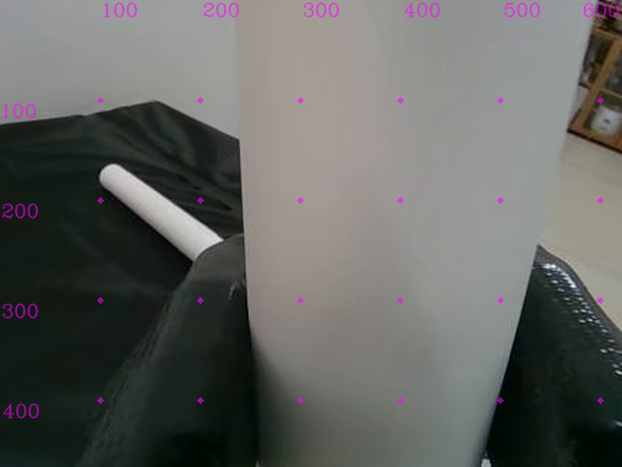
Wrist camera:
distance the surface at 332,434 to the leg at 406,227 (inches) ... 1.1
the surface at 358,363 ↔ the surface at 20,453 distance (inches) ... 12.2
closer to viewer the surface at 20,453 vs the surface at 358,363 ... surface at 358,363
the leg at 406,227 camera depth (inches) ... 2.2
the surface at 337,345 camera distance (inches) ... 2.4
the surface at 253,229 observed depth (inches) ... 2.5
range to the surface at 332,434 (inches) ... 2.6
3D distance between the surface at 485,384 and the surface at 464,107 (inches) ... 1.3
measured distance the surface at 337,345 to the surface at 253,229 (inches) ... 0.6
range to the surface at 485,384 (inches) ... 2.6
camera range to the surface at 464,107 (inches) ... 2.1
